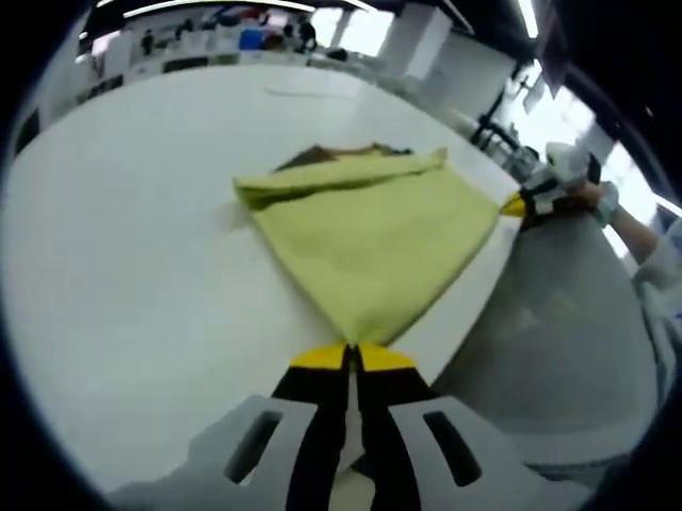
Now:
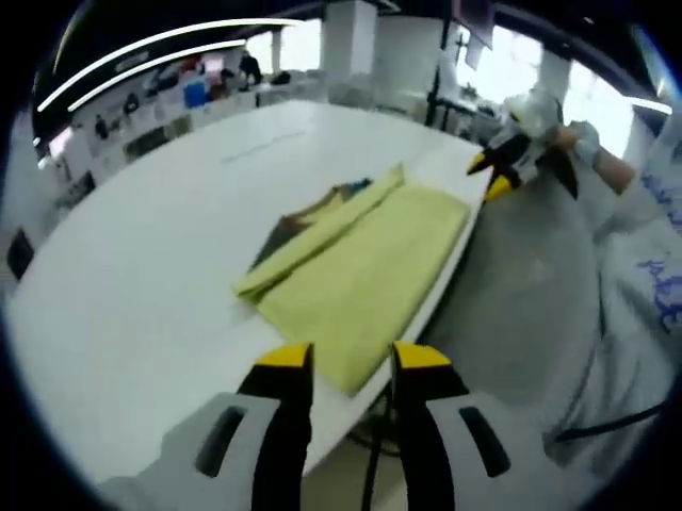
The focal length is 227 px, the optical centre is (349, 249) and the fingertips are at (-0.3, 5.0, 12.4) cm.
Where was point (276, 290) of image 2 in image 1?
[288, 208]
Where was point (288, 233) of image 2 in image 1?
[317, 159]
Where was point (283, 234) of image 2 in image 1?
[313, 159]
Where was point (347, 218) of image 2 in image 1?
[383, 171]
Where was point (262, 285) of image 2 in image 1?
[273, 195]
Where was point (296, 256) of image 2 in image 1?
[325, 182]
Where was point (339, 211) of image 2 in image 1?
[375, 162]
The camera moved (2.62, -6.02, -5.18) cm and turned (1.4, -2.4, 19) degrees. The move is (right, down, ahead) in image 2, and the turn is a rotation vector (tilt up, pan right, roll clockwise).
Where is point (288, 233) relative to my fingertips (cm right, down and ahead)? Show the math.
In image 1: (317, 159)
Lens distortion: small
Without the rotation = (317, 159) rotated by (-1.4, 2.4, -19) degrees = (301, 179)
Parallax in y = 179 - 233 = -54 px
Pixels from centre = 179 - 249 = -70 px
Depth = (focal length · move down - pixels from centre · move ahead) / parallax = (227 · (-6.02) - (-70) · (-5.18)) / (-54) = (-1366.54 - 362.6) / (-54) = -1729.14 / (-54) = 32.0 cm
Right of the camera ≈ -8.9 cm
Down from the camera ≈ -2.3 cm
Offset = (right, down, depth) - fingertips = (-8.9, -2.3, 32.0) - (-0.3, 5.0, 12.4) = (-8.6, -7.3, 19.6) cm
Would the fingertips close on that exact spot? no
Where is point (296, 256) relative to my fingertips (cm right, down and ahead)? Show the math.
In image 1: (325, 182)
Lens distortion: small
Without the rotation = (325, 182) rotated by (-1.4, 2.4, -19) degrees = (315, 198)
Parallax in y = 198 - 256 = -58 px
Pixels from centre = 198 - 249 = -51 px
Depth = (focal length · move down - pixels from centre · move ahead) / parallax = (227 · (-6.02) - (-51) · (-5.18)) / (-58) = (-1366.54 - 264.18) / (-58) = -1630.72 / (-58) = 28.1 cm
Right of the camera ≈ -6.7 cm
Down from the camera ≈ 0.8 cm
Offset = (right, down, depth) - fingertips = (-6.7, 0.8, 28.1) - (-0.3, 5.0, 12.4) = (-6.4, -4.2, 15.7) cm
Would the fingertips close on that exact spot? no
